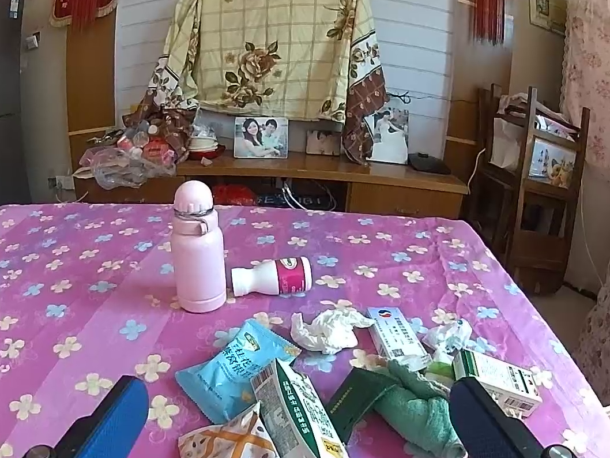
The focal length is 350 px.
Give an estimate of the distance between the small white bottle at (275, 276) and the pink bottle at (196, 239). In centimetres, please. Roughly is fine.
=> Best guess: 12 cm.
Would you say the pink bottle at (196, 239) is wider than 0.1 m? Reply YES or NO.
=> NO.
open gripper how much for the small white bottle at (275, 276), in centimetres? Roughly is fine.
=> Just about 5 cm.
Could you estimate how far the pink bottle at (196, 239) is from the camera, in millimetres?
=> The camera is 409 mm from the pink bottle at (196, 239).
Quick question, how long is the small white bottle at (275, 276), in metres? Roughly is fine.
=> 0.11 m or so.
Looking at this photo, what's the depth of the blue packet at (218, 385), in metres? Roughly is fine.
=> The camera is 0.32 m from the blue packet at (218, 385).
